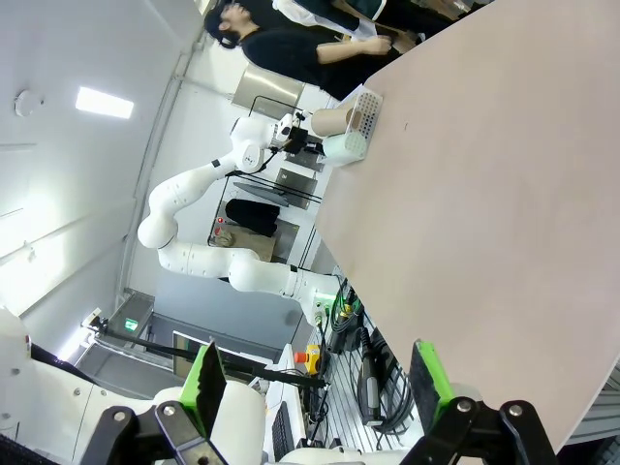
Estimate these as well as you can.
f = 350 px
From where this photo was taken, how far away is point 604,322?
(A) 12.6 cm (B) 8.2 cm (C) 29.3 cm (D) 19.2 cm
D
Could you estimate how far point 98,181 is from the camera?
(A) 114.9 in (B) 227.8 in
A
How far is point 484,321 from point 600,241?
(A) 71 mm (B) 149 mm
B
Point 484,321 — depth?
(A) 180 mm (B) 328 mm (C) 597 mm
B
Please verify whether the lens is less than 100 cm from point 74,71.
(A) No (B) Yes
A
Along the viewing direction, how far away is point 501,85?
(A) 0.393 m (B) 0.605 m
A
